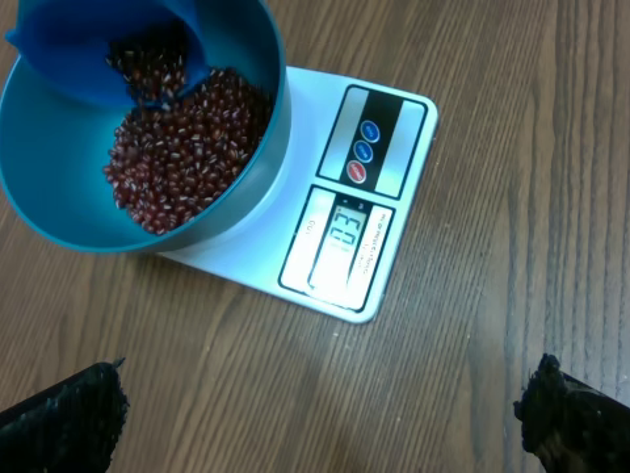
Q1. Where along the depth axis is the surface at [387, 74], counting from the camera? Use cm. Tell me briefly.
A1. Around 30 centimetres.

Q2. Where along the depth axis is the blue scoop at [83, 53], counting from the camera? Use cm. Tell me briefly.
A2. Around 26 centimetres.

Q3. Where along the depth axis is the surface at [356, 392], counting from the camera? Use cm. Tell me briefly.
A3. Around 26 centimetres.

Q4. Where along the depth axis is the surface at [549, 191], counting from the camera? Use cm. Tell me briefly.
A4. Around 26 centimetres.

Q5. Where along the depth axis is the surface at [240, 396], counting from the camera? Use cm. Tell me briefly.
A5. Around 27 centimetres.

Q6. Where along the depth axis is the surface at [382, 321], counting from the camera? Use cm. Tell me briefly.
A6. Around 26 centimetres.

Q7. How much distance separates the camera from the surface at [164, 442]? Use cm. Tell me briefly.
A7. Roughly 28 centimetres.

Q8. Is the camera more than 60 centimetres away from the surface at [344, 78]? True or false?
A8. False

